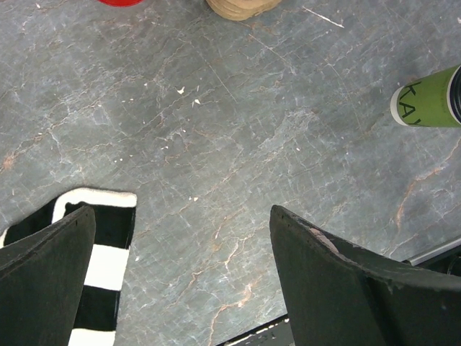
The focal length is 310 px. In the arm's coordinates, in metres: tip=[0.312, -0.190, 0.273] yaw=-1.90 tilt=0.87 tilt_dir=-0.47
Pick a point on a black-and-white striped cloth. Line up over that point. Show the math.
Black-and-white striped cloth: at (113, 205)
Going straight down, the gripper lands at: (150, 183)
Error right in the picture ≈ -0.047 m
Error up in the picture ≈ -0.026 m
Picture right, in the arm's axes = (cos(yaw), sin(yaw)) = (cos(-1.90), sin(-1.90)) = (-0.323, -0.946)
Picture up, in the arm's axes = (-sin(yaw), cos(yaw)) = (0.946, -0.323)
Move = error right × picture right + error up × picture up = -0.047 × (-0.323, -0.946) + (-0.026) × (0.946, -0.323) = (-0.009, 0.053) m
New position = tip + move = (0.312, -0.190) + (-0.009, 0.053) = (0.303, -0.137) m
Length of the move = √((-0.009)² + 0.053²) = 0.054 m
Lined up before moving (within 0.02 m)? 0.054 ≥ 0.02, so no
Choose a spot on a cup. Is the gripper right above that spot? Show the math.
Cup: at (439, 101)
Going straight down, the gripper lands at: (150, 183)
Error right in the picture ≈ 0.346 m
Error up in the picture ≈ 0.100 m
Picture right, in the arm's axes = (cos(yaw), sin(yaw)) = (cos(-1.90), sin(-1.90)) = (-0.323, -0.946)
Picture up, in the arm's axes = (-sin(yaw), cos(yaw)) = (0.946, -0.323)
Move = error right × picture right + error up × picture up = 0.346 × (-0.323, -0.946) + 0.100 × (0.946, -0.323) = (-0.017, -0.360) m
New position = tip + move = (0.312, -0.190) + (-0.017, -0.360) = (0.295, -0.550) m
Length of the move = √((-0.017)² + (-0.360)²) = 0.360 m
Lined up (within 0.02 m)? 0.360 ≥ 0.02, so no
